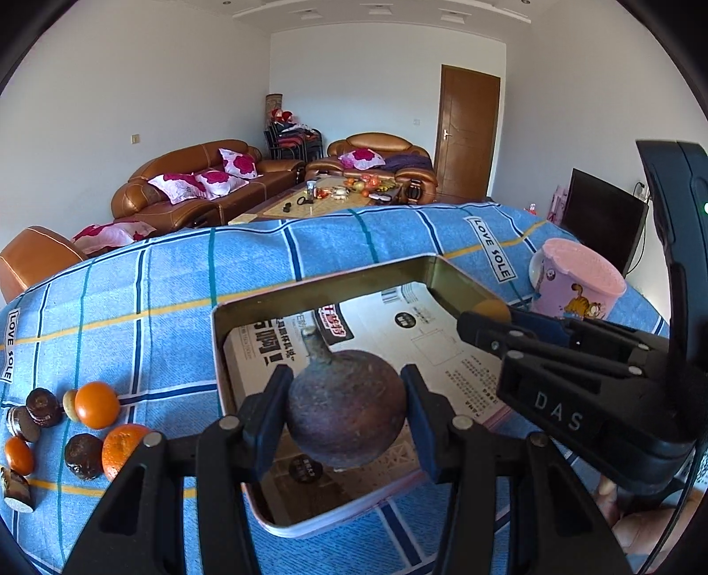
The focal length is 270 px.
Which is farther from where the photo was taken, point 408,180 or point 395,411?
point 408,180

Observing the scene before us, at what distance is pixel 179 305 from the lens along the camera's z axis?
206 mm

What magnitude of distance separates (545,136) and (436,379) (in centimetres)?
319.4

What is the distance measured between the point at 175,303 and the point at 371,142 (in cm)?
368.4

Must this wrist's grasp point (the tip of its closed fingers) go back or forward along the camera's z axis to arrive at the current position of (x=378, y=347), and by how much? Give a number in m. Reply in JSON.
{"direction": "forward", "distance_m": 0.077}

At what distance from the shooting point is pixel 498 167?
127.23 inches

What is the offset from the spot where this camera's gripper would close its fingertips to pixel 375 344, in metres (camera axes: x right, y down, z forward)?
(0.024, -0.002, 0.080)

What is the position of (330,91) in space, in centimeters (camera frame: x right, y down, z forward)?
(-22.6, -311.8, 310.8)

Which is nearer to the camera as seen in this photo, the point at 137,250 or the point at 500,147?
the point at 137,250

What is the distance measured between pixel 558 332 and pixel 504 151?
4166mm

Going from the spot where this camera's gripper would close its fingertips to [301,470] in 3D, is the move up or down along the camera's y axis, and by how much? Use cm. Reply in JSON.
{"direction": "down", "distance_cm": 5.9}

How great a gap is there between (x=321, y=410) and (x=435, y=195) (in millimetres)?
3243

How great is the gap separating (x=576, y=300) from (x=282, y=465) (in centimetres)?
25.9

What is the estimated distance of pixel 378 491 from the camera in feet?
0.278

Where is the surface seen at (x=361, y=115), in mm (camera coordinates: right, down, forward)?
(222, -2734, 3262)

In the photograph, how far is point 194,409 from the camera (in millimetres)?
155

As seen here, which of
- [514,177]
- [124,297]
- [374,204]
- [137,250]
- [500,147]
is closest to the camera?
[124,297]

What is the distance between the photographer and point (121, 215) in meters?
1.534

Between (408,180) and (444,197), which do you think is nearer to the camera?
(408,180)

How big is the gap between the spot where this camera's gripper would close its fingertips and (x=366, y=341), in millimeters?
83

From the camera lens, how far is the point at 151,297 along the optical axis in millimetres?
202

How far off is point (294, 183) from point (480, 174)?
2775mm

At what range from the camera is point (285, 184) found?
2.696m

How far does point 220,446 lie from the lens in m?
0.061

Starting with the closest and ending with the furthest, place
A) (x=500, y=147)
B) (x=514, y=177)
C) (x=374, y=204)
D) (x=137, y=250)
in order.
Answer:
(x=137, y=250) < (x=374, y=204) < (x=514, y=177) < (x=500, y=147)

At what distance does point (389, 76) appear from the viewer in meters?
2.839

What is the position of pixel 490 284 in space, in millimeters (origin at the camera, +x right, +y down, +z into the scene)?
(163, -20, 274)
